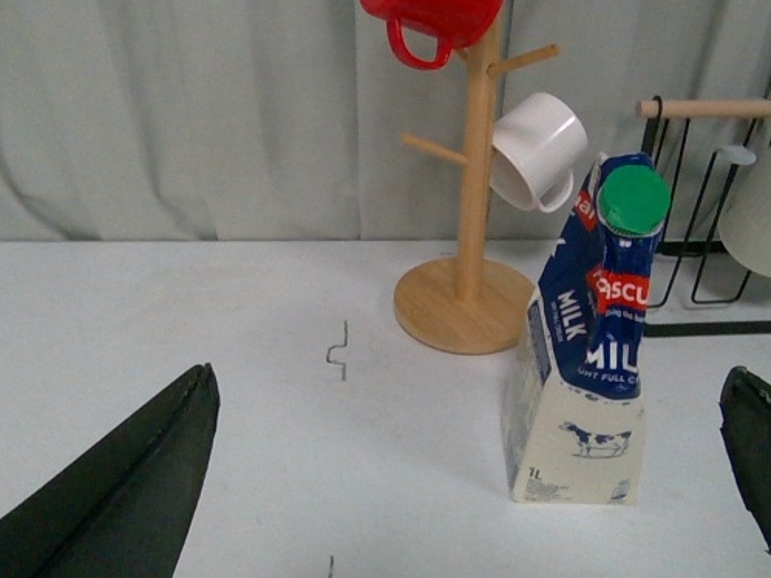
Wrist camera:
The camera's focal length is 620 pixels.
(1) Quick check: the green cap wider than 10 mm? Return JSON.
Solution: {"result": true}
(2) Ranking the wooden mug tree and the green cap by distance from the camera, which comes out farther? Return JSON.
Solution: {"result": "wooden mug tree"}
